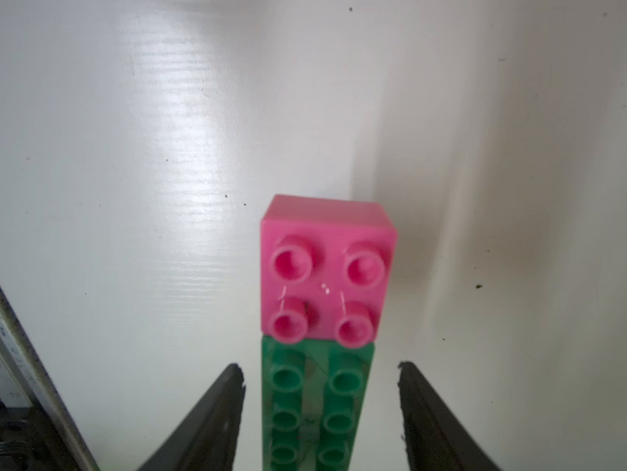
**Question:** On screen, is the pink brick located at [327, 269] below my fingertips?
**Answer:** No.

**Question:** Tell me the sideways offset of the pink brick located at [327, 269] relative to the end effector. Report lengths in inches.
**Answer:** 0.1 inches to the right.

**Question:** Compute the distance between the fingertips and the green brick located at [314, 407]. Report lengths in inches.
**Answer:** 0.3 inches.

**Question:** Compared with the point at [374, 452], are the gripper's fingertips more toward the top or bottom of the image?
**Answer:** Top.

